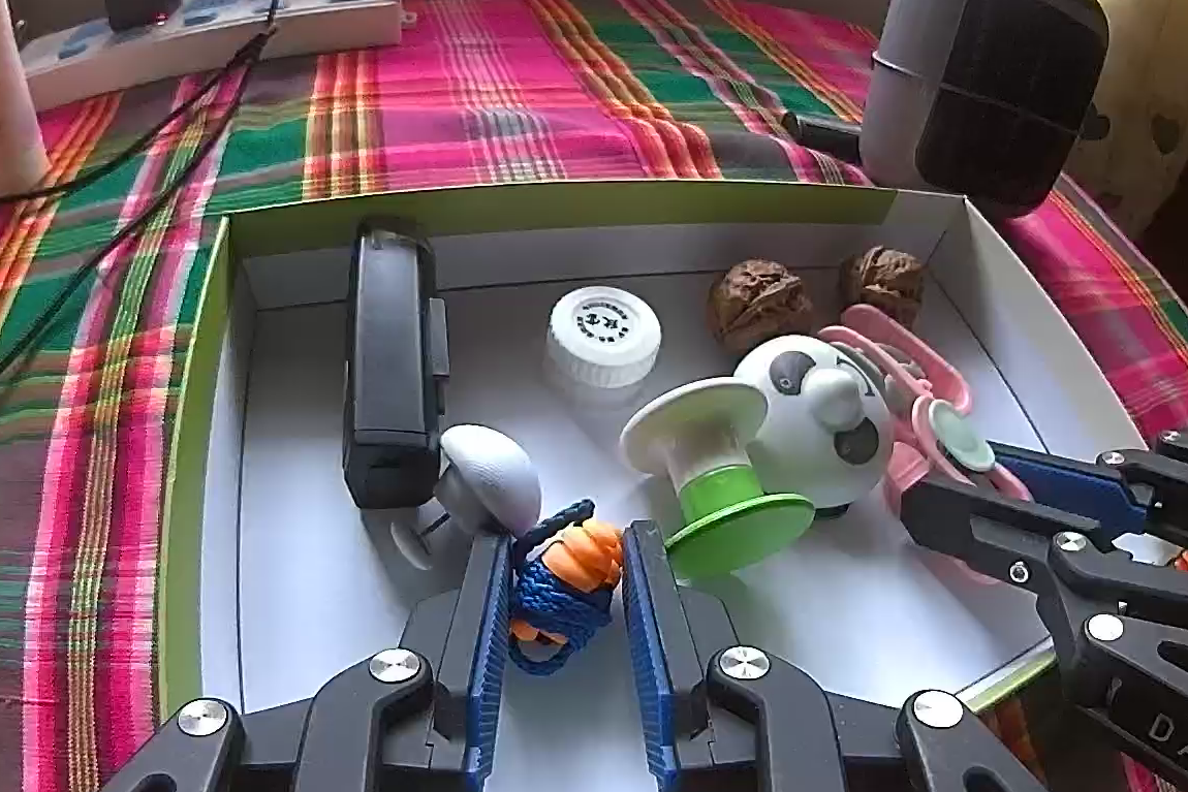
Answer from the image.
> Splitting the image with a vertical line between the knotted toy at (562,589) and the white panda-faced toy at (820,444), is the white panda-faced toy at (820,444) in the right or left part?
right
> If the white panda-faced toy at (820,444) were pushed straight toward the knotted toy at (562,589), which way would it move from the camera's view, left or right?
left
